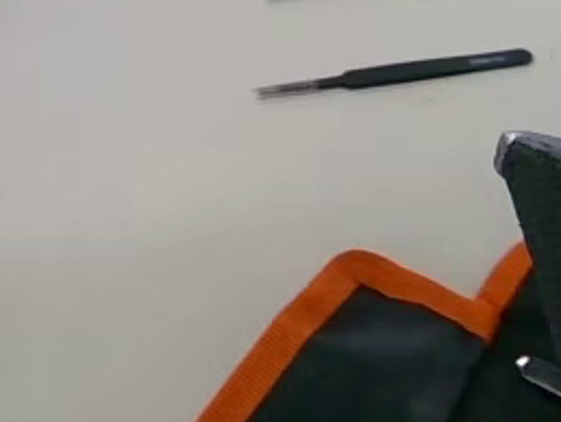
So how far away from us is the surface at [475, 301] in this picture?
27.3 cm
Does the surface at [220, 410] fall at a range of less than 35 cm from the camera? Write 1 for yes and 0 for no.
1
Estimate depth: the surface at [362, 146].
33.3 cm
the surface at [477, 81] further than 20 cm from cam
Write 1 for yes and 0 for no.
1
